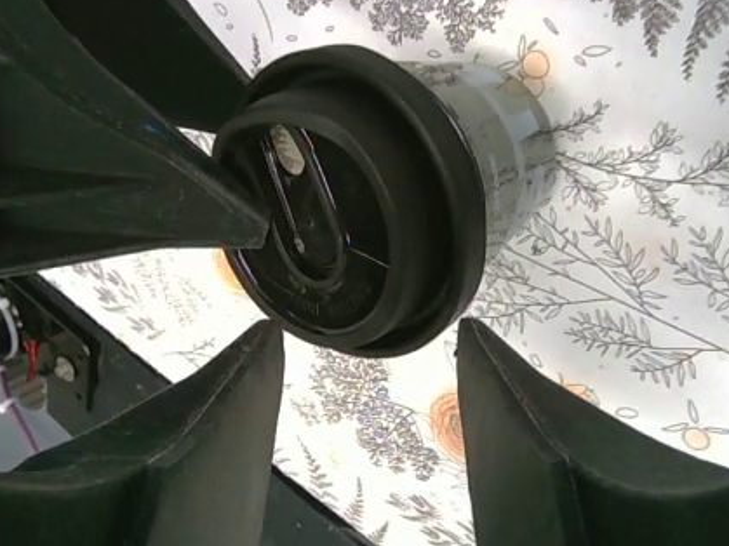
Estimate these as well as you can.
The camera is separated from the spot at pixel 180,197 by 6.8in.
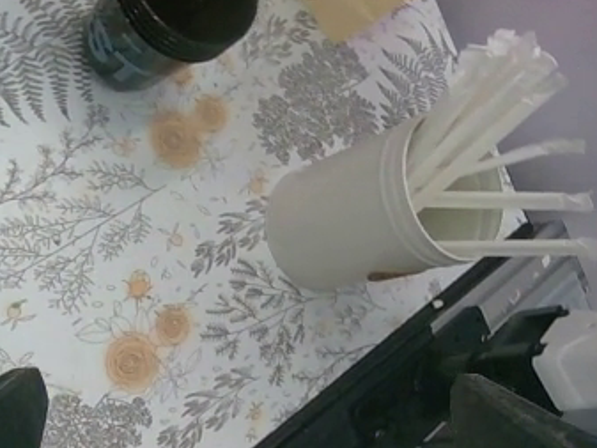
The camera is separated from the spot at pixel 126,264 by 19.3in.
